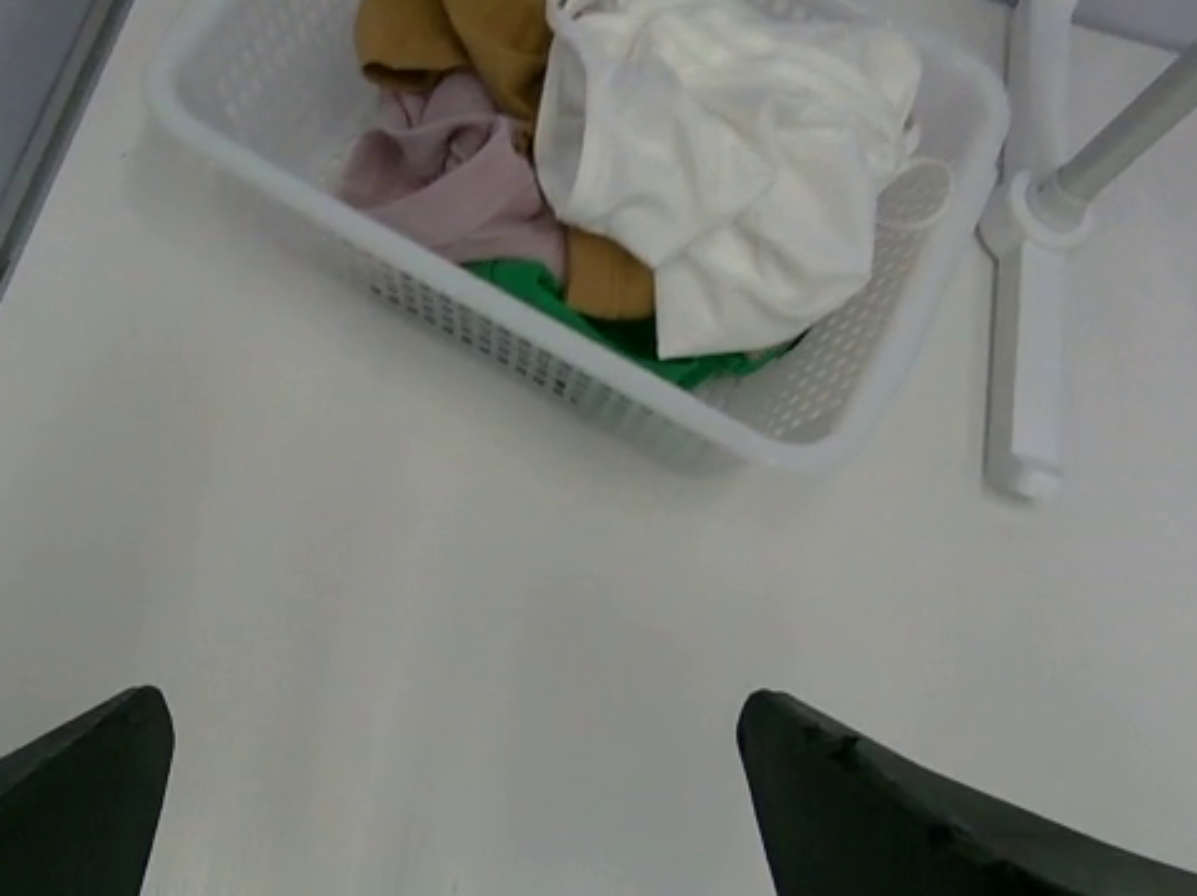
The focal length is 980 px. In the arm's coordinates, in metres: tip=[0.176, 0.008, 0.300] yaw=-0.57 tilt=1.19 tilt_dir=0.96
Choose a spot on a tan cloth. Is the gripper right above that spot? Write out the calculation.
Tan cloth: at (419, 28)
Going straight down, the gripper lands at: (390, 841)
Offset right in the image: about -0.005 m (as if seen from straight overhead; perspective puts the point's pixel right of the landing spot)
Offset up in the image: about 0.353 m
Image right, in the arm's axes = (cos(yaw), sin(yaw)) = (cos(-0.57), sin(-0.57)) = (0.842, -0.540)
Image up, in the arm's axes = (-sin(yaw), cos(yaw)) = (0.540, 0.842)
Move = offset right * image right + offset up * image up = -0.005 * (0.842, -0.540) + 0.353 * (0.540, 0.842) = (0.186, 0.300) m
Target = tip + move = (0.176, 0.008) + (0.186, 0.300) = (0.362, 0.308) m
Distance to move = sqrt(0.186^2 + 0.300^2) = 0.353 m
Lined up (within 0.02 m)? 0.353 >= 0.02, so no
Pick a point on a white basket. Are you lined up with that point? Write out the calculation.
White basket: at (254, 81)
Going straight down, the gripper lands at: (390, 841)
Offset right in the image: about -0.082 m
Offset up in the image: about 0.348 m
Image right, in the arm's axes = (cos(yaw), sin(yaw)) = (cos(-0.57), sin(-0.57)) = (0.842, -0.540)
Image up, in the arm's axes = (-sin(yaw), cos(yaw)) = (0.540, 0.842)
Move = offset right * image right + offset up * image up = -0.082 * (0.842, -0.540) + 0.348 * (0.540, 0.842) = (0.119, 0.337) m
Target = tip + move = (0.176, 0.008) + (0.119, 0.337) = (0.295, 0.345) m
Distance to move = sqrt(0.119^2 + 0.337^2) = 0.357 m
Lined up (within 0.02 m)? 0.357 >= 0.02, so no
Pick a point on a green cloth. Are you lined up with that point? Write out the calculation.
Green cloth: at (519, 279)
Going straight down, the gripper lands at: (390, 841)
Offset right in the image: about 0.040 m
Offset up in the image: about 0.221 m
Image right, in the arm's axes = (cos(yaw), sin(yaw)) = (cos(-0.57), sin(-0.57)) = (0.842, -0.540)
Image up, in the arm's axes = (-sin(yaw), cos(yaw)) = (0.540, 0.842)
Move = offset right * image right + offset up * image up = 0.040 * (0.842, -0.540) + 0.221 * (0.540, 0.842) = (0.153, 0.164) m
Target = tip + move = (0.176, 0.008) + (0.153, 0.164) = (0.329, 0.172) m
Distance to move = sqrt(0.153^2 + 0.164^2) = 0.224 m
Lined up (within 0.02 m)? 0.224 >= 0.02, so no
